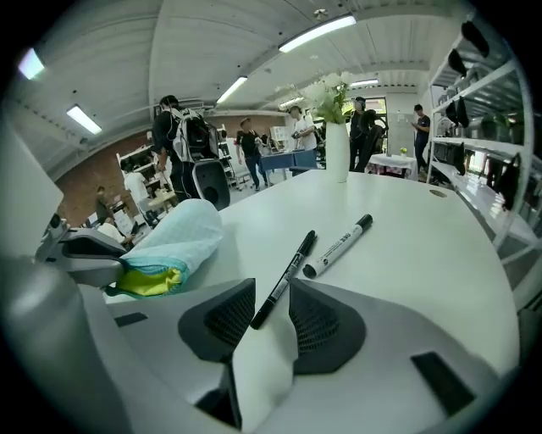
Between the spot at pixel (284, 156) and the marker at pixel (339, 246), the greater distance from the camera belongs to the spot at pixel (284, 156).
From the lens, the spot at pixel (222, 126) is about 11 feet away.
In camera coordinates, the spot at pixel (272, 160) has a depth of 7 feet.
